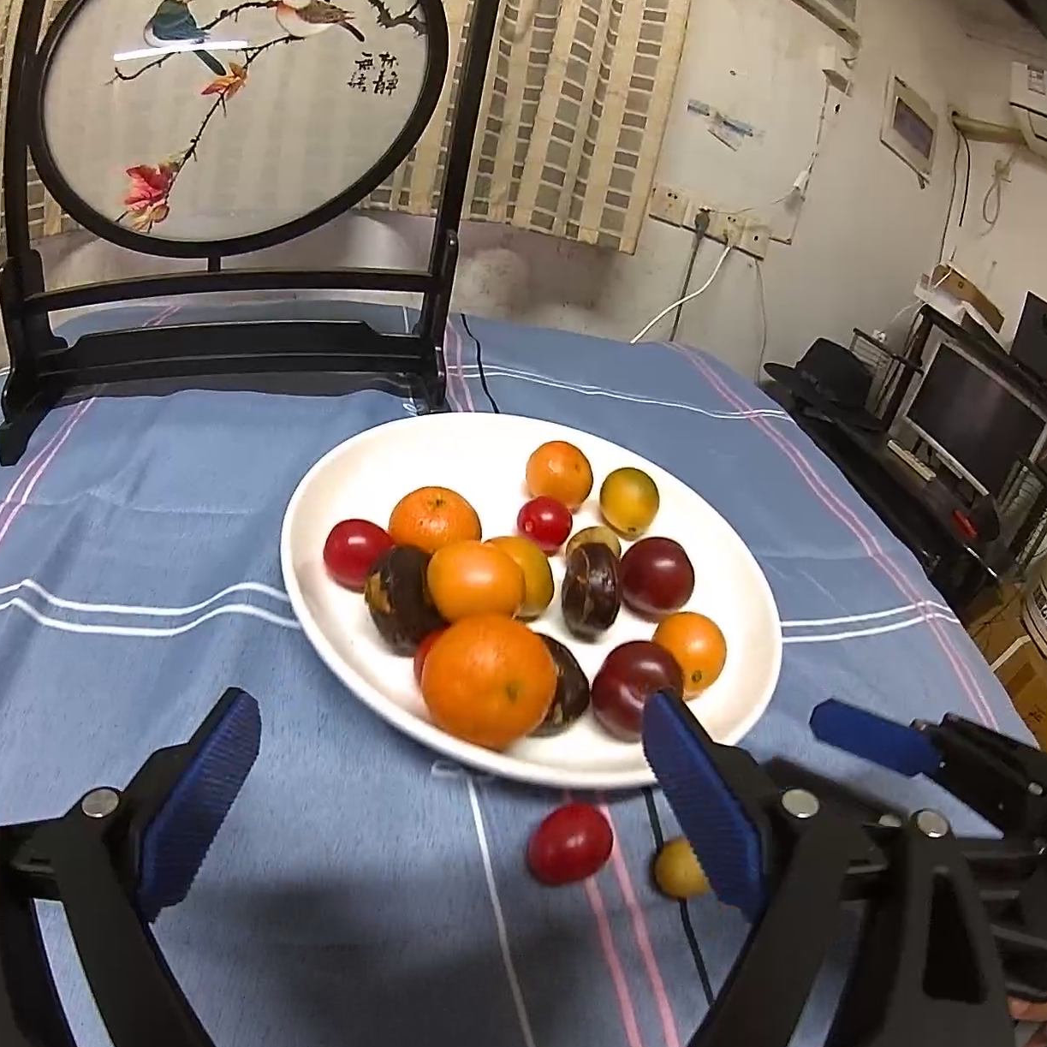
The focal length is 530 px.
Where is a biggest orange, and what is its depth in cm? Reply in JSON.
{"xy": [490, 681], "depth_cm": 15.5}
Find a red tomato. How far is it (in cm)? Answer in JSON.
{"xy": [568, 842], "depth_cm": 15.4}
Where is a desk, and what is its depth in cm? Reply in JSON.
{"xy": [115, 522], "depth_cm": 25.8}
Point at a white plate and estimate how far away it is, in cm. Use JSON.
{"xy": [329, 505], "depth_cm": 26.5}
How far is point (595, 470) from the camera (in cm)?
33.9
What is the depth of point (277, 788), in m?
0.172
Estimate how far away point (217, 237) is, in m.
0.299
